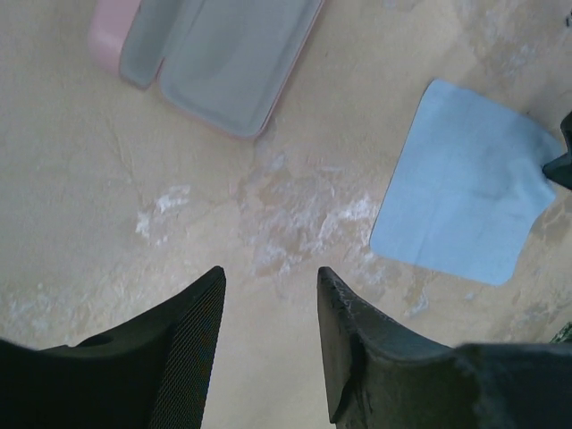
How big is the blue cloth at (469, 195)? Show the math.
Real size ≈ 13.6 cm
Edges: (442, 271), (503, 107)
Apparent size = √((503 - 442)² + (271 - 107)²) = 175 px
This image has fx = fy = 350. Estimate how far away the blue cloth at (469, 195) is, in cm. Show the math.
Depth = focal length × real size / apparent size = 350 × 13.6 / 175 = 27.2 cm
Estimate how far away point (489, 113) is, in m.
0.262
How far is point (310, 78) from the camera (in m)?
0.231
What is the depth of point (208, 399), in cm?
27.0
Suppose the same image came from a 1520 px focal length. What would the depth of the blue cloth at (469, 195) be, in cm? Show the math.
Depth = focal length × real size / apparent size = 1520 × 13.6 / 175 = 118.1 cm
